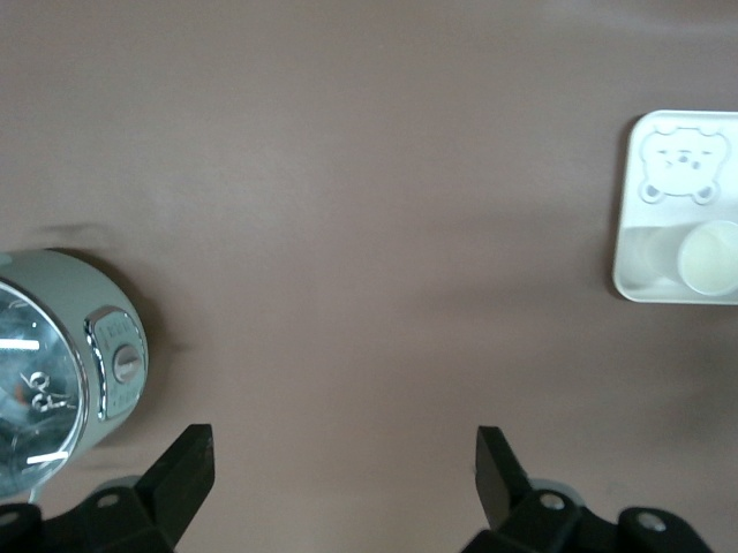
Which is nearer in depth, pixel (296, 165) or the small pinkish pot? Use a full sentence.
I don't see a small pinkish pot.
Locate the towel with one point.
I can't find the towel in this picture.
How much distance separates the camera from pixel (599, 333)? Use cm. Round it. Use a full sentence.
In camera coordinates, pixel (599, 333) has a depth of 56 cm.
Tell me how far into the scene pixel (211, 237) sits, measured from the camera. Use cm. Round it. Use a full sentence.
The camera is separated from pixel (211, 237) by 54 cm.
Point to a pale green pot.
(69, 347)
